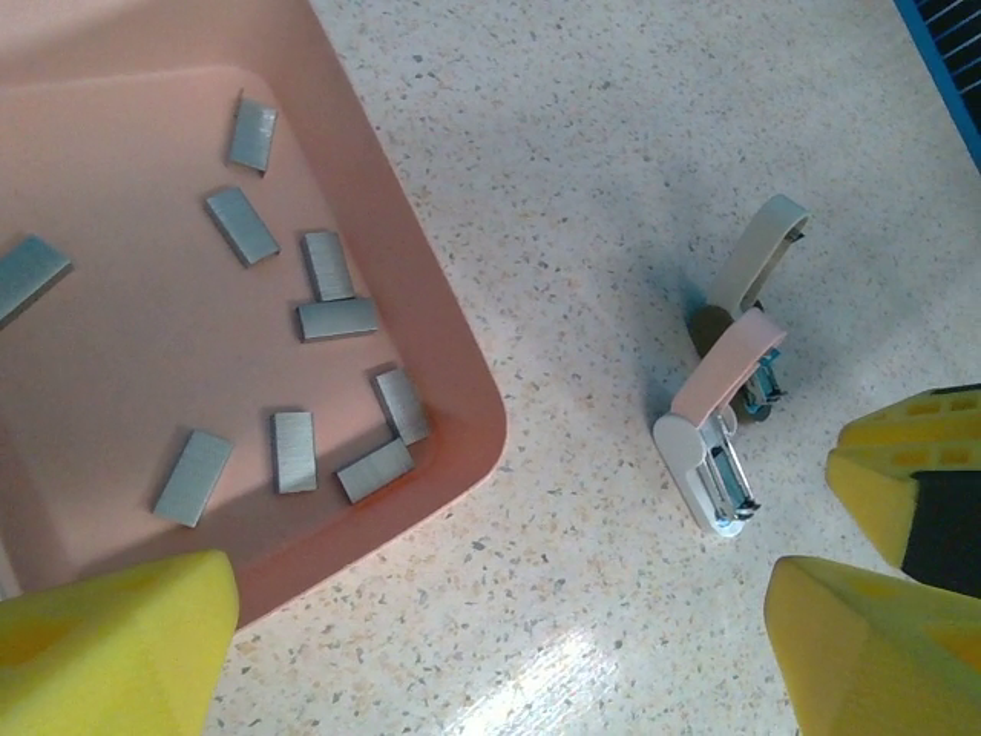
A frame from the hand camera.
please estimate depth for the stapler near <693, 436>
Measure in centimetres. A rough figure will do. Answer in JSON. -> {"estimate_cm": 26}
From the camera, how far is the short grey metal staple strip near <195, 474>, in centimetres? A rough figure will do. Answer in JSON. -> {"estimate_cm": 18}
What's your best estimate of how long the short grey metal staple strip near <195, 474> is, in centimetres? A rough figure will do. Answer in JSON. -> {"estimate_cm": 3}
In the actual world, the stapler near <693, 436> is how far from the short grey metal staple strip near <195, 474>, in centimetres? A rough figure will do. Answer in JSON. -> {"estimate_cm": 19}
